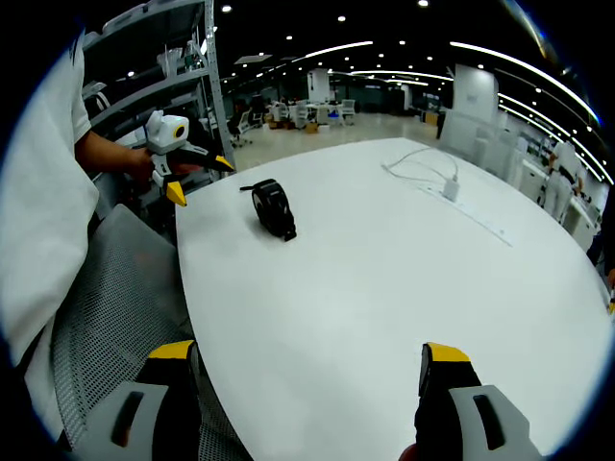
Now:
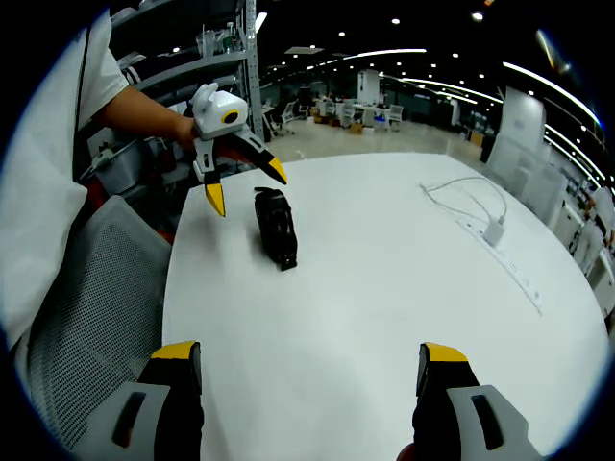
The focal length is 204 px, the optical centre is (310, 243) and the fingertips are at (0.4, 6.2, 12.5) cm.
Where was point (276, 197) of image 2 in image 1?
[270, 184]
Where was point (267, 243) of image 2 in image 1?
[268, 223]
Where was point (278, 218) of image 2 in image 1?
[277, 198]
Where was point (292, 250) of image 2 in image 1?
[291, 225]
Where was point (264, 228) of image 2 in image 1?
[264, 211]
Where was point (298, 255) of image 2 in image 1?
[296, 227]
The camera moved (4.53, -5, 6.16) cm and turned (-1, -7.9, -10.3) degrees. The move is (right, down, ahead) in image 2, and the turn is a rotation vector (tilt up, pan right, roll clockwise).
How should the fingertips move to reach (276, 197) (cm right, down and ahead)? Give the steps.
Same point in image 1: (270, 184)
Lens distortion: small
Corrected for the turn = (270, 184) rotated by (1, 7.9, 10.3) degrees = (310, 177)
Shift in x = 310 - 276 = 34 px
Pixels from centre = 310 - 310 = 0 px
Depth = (focal length * move right - pixels from centre * move ahead) / shift = (204 * 4.53 - 0 * 6.16) / 34 = (924.12 - 0) / 34 = 924.12 / 34 = 27.2 cm
Right of the camera: about -4.7 cm
Down from the camera: about -6.4 cm
Offset = (right, down, depth) - fingertips = (-4.7, -6.4, 27.2) - (0.4, 6.2, 12.5) = (-5.1, -12.6, 14.7) cm
Would the fingertips close on that exact spot? no
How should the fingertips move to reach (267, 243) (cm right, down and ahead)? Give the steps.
Same point in image 1: (268, 223)
Lens distortion: small
Corrected for the turn = (268, 223) rotated by (1, 7.9, 10.3) degrees = (301, 215)
Shift in x = 301 - 267 = 34 px
Pixels from centre = 301 - 310 = -9 px
Depth = (focal length * move right - pixels from centre * move ahead) / shift = (204 * 4.53 - (-9) * 6.16) / 34 = (924.12 - (-55.44)) / 34 = 979.56 / 34 = 28.8 cm
Right of the camera: about -6.2 cm
Down from the camera: about -0.1 cm
Offset = (right, down, depth) - fingertips = (-6.2, -0.1, 28.8) - (0.4, 6.2, 12.5) = (-6.6, -6.3, 16.3) cm
Would the fingertips close on that exact spot? no
